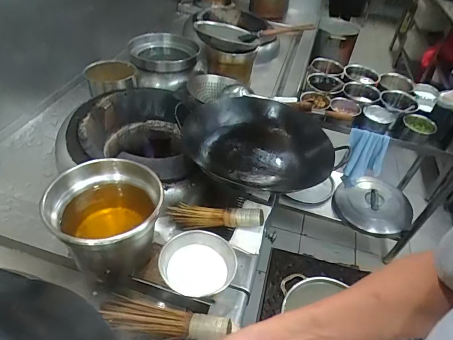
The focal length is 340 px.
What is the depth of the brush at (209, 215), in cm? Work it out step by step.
Edge pixels: (166, 213), (264, 220)
Real size parallel to the image plane ≈ 26.8 cm
Apparent size = sqrt((264 - 166)^2 + (220 - 213)^2) = 98 px
Depth = focal length * real size / apparent size = 340 * 26.8 / 98 = 93.0 cm
